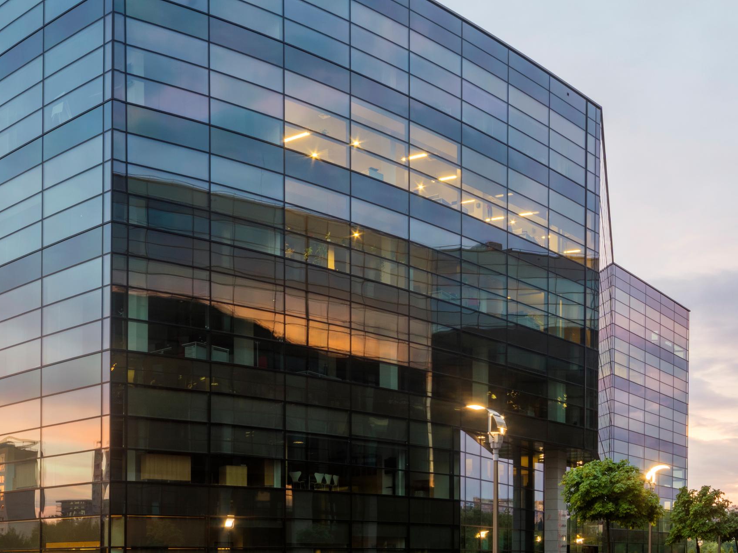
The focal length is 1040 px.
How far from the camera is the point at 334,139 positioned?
44.2 m

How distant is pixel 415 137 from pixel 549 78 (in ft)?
40.9

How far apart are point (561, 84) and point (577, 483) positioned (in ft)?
115

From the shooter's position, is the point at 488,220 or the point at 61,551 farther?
the point at 488,220

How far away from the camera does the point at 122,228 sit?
38.5 meters

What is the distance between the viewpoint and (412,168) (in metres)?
47.0

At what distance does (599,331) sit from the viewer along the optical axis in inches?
2522

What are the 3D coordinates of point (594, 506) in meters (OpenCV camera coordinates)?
(5.76, 5.89, 26.22)

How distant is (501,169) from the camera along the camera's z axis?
51604 millimetres

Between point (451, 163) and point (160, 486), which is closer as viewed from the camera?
point (160, 486)

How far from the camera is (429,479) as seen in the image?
4694cm

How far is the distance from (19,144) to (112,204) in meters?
7.62

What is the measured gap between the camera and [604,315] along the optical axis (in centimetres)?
7513

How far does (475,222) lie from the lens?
163 ft

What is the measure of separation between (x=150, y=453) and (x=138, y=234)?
7.70 metres

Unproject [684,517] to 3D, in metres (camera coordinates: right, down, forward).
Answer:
(11.46, 8.80, 36.83)

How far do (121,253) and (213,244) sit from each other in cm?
331

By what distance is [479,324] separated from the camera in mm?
49270

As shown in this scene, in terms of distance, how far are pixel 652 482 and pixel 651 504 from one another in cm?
376

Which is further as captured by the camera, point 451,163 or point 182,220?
point 451,163

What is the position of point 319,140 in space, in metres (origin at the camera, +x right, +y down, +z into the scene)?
(-1.94, -5.60, 43.60)
